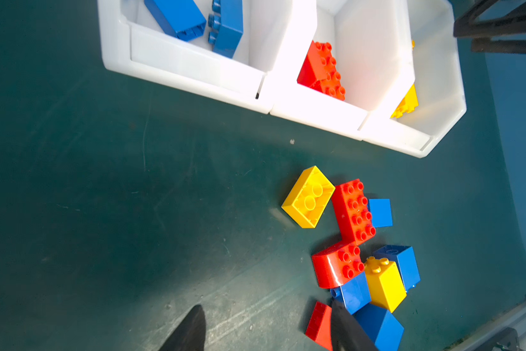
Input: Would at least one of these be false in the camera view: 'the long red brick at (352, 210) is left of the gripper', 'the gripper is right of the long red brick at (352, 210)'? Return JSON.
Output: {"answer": "yes"}
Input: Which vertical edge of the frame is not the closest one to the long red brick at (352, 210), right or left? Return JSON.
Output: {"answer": "left"}
